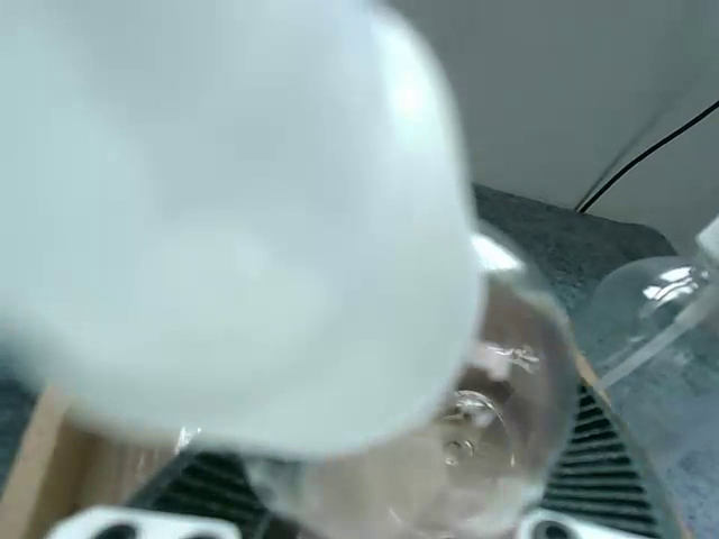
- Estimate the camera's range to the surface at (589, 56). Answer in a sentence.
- The z-distance from the camera to the surface at (589, 56) is 26.8 cm.
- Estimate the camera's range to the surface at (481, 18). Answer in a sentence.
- The z-distance from the camera to the surface at (481, 18) is 24.2 cm.
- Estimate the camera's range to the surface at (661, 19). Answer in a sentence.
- The z-distance from the camera to the surface at (661, 19) is 29.0 cm.
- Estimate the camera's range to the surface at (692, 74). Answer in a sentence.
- The z-distance from the camera to the surface at (692, 74) is 29.7 cm.
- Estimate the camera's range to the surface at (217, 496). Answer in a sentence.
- The z-distance from the camera to the surface at (217, 496) is 8.2 cm.
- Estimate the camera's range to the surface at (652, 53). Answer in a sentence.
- The z-distance from the camera to the surface at (652, 53) is 28.7 cm.
